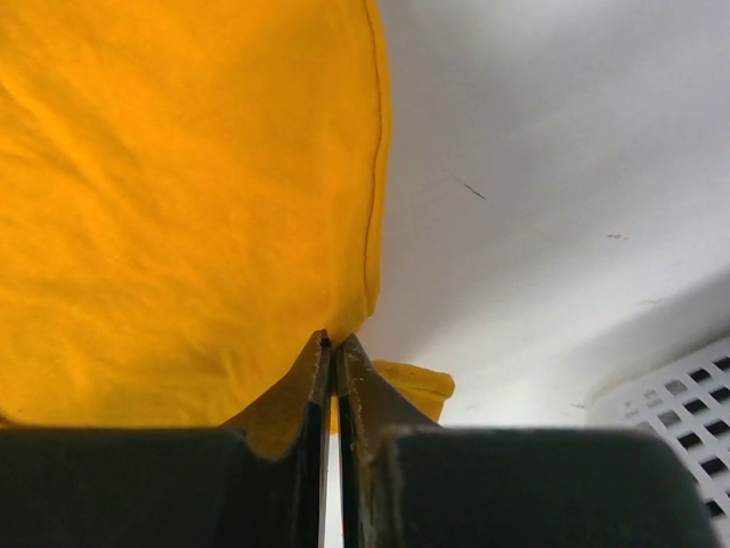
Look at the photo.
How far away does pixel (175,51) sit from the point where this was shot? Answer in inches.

5.5 in

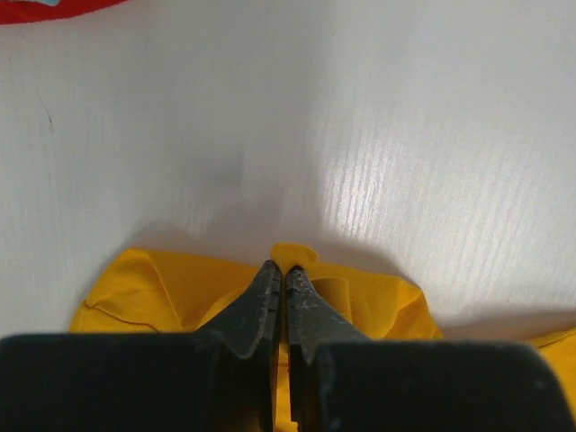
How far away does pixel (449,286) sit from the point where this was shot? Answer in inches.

7.7 in

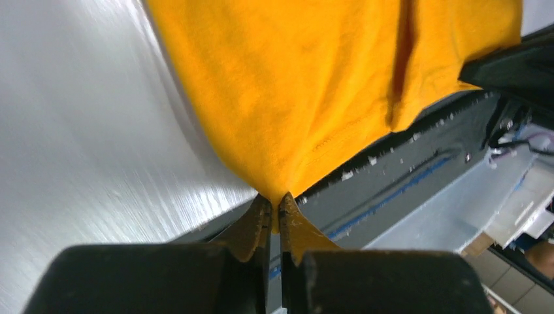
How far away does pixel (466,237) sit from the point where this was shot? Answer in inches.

25.9 in

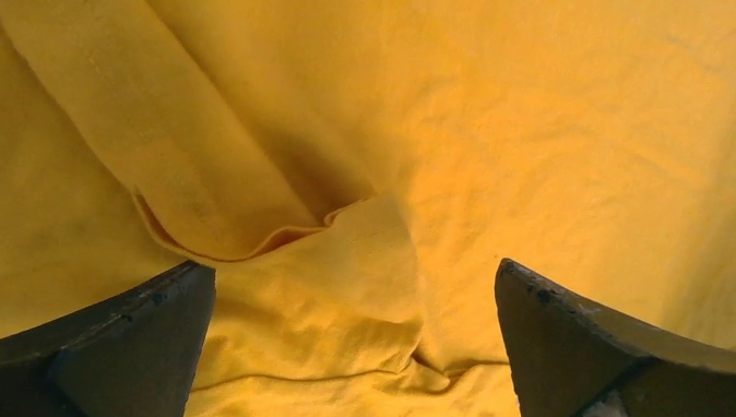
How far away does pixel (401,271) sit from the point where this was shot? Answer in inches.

7.5 in

